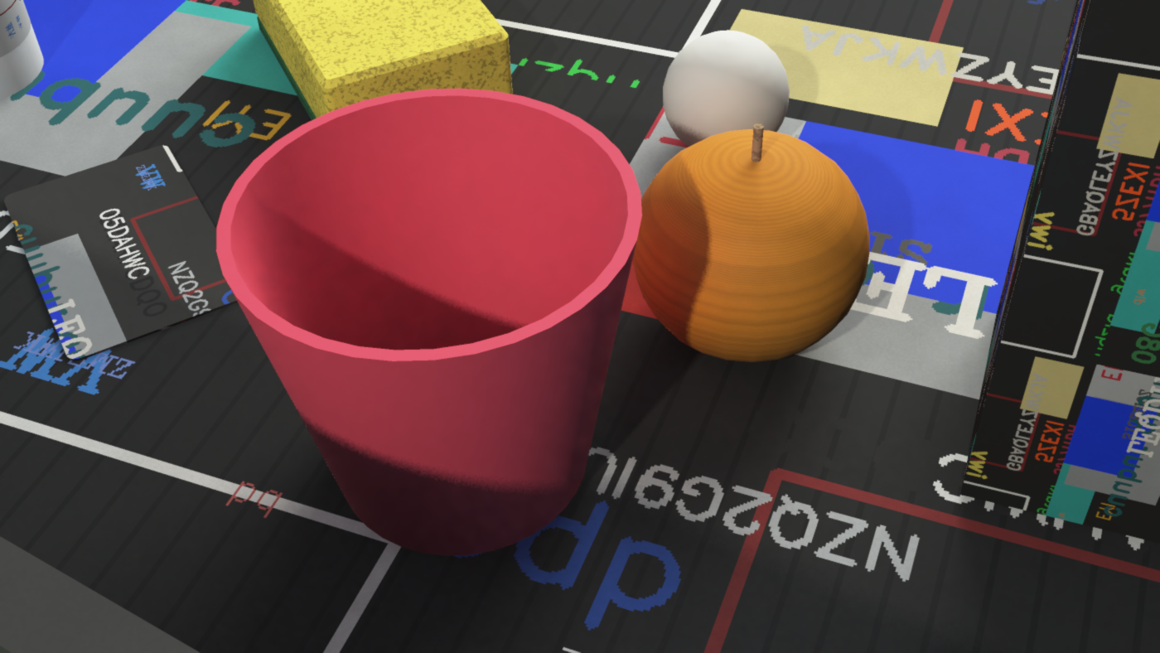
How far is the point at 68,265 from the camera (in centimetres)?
40.7

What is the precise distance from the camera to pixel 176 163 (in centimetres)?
44.2

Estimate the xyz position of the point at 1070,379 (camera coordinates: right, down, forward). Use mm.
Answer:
(108, 12, 298)

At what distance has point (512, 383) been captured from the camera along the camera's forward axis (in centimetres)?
27.4

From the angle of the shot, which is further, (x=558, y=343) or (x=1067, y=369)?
(x=1067, y=369)

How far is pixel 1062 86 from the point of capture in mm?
281

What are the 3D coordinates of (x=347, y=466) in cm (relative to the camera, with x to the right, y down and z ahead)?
(-5.2, 3.2, 30.5)

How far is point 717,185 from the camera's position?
337 mm

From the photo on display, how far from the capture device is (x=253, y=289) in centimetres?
29.6

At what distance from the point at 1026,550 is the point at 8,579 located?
23.3 centimetres

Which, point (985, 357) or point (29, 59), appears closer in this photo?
point (985, 357)

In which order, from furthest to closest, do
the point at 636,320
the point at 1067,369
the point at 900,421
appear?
1. the point at 636,320
2. the point at 900,421
3. the point at 1067,369

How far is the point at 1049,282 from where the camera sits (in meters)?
0.28

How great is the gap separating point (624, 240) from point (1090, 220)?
94 millimetres

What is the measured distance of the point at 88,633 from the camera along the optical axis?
0.17 meters

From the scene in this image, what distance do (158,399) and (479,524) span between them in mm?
108

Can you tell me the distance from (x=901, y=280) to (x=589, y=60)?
149 millimetres
